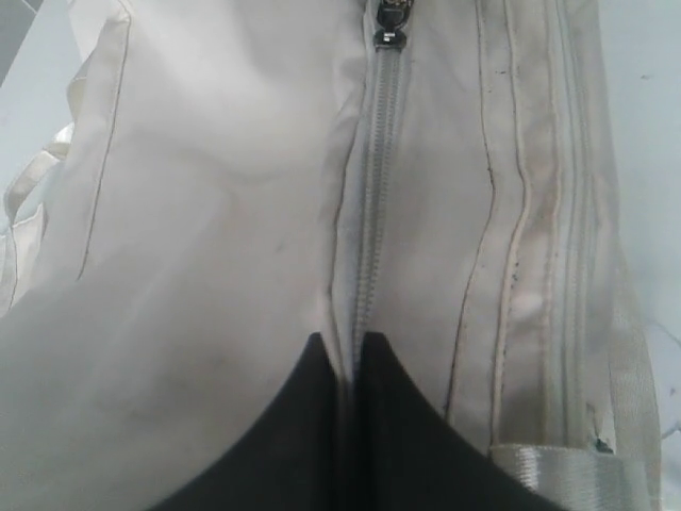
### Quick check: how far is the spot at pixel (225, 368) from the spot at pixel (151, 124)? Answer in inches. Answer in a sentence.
From the spot at pixel (225, 368) to the spot at pixel (151, 124) it is 5.4 inches.

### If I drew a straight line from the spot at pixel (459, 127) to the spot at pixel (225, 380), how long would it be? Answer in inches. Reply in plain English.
Straight-line distance, the spot at pixel (459, 127) to the spot at pixel (225, 380): 5.1 inches.

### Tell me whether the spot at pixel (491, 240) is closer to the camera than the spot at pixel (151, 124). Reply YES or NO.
YES

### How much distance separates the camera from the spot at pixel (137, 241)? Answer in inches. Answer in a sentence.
The scene depth at the spot at pixel (137, 241) is 9.6 inches.

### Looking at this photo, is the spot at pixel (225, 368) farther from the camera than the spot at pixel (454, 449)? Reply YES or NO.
YES

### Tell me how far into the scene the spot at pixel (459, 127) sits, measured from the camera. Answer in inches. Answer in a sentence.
Along the camera's viewing axis, the spot at pixel (459, 127) is 7.6 inches out.

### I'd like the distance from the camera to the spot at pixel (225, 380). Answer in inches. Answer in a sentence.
By my estimate, the spot at pixel (225, 380) is 7.8 inches from the camera.

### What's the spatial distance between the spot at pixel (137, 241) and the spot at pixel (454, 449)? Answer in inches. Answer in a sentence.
Measured point to point, the spot at pixel (137, 241) and the spot at pixel (454, 449) are 8.0 inches apart.

